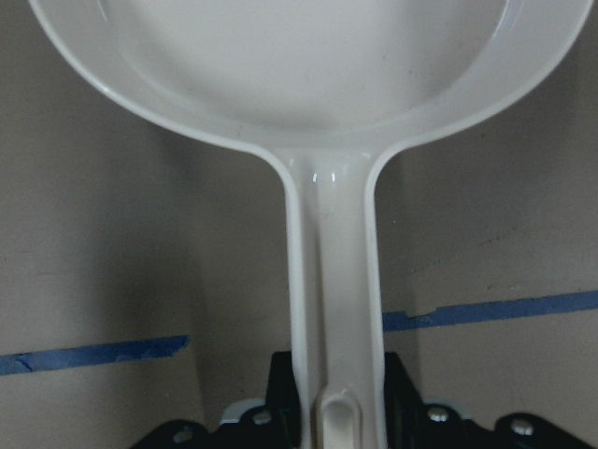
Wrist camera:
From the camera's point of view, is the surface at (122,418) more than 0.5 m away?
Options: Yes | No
No

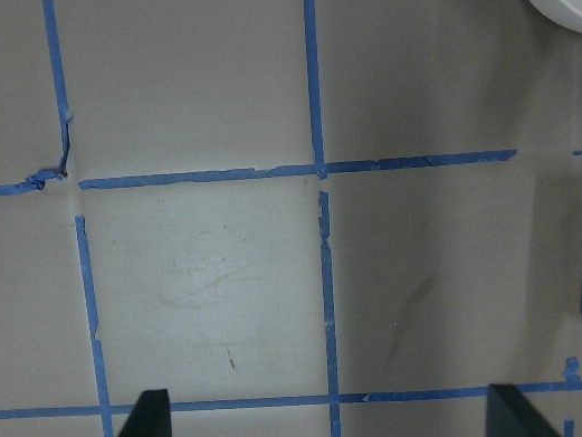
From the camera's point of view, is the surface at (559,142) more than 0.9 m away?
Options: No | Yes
No

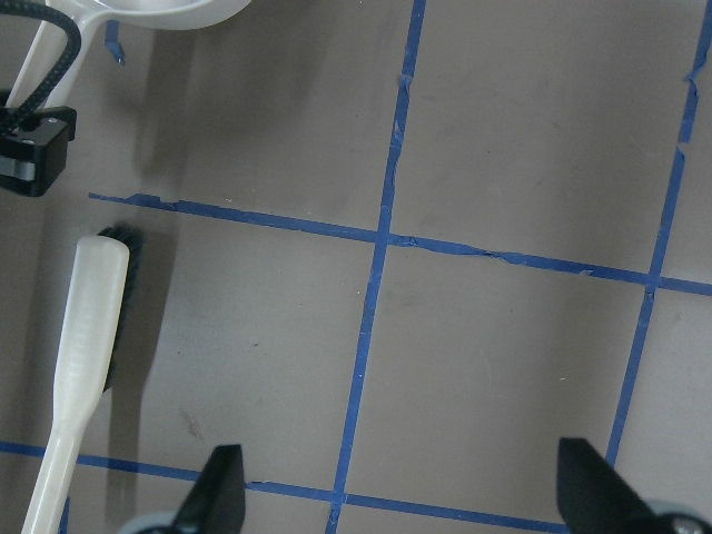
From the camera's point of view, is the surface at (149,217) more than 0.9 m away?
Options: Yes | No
No

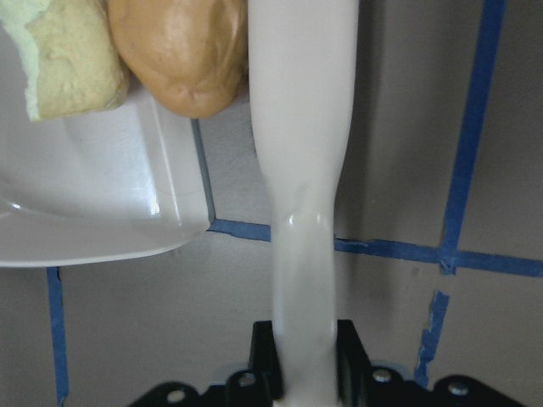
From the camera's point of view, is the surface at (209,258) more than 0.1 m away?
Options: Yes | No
Yes

